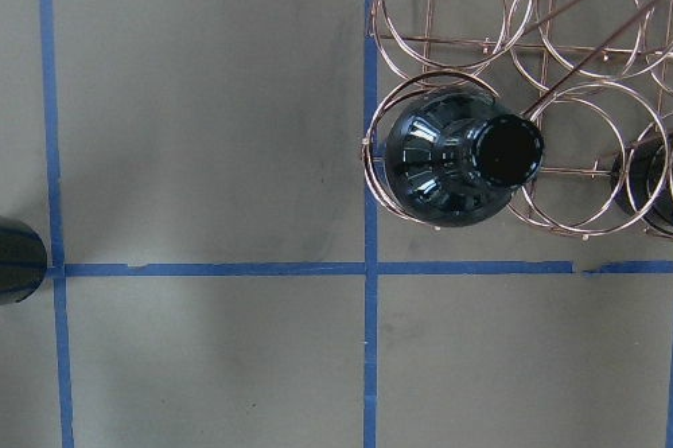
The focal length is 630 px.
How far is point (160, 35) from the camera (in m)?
0.470
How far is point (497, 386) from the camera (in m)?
0.495
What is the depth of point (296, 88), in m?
0.472
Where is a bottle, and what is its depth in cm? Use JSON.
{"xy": [461, 152], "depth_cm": 23.8}
